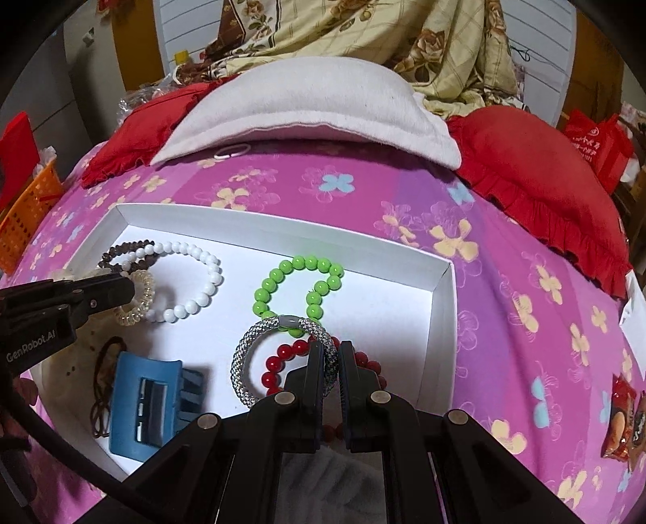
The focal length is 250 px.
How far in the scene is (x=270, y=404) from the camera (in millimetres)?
75

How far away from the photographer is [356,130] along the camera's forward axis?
0.737 ft

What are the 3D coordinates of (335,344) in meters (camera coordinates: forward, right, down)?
(0.139, 0.006, 0.033)

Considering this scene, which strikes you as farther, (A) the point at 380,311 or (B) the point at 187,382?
(A) the point at 380,311

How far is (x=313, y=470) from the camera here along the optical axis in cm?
10.3

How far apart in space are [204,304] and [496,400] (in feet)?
0.677

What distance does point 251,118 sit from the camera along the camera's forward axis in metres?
0.241

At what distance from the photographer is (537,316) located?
0.489 ft

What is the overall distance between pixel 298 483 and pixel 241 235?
17.0cm

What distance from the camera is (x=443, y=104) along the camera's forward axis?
1.797 feet

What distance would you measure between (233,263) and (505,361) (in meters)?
0.210

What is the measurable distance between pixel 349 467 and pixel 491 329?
12.8 centimetres

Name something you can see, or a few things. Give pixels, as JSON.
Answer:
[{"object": "silver woven bracelet", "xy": [243, 349]}]

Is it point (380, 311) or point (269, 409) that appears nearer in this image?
point (269, 409)

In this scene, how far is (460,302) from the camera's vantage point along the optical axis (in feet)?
0.522

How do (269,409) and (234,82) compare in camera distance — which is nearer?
(269,409)

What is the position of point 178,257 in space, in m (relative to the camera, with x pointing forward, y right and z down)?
(0.187, -0.127, -0.025)

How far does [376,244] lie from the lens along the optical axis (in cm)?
15.1
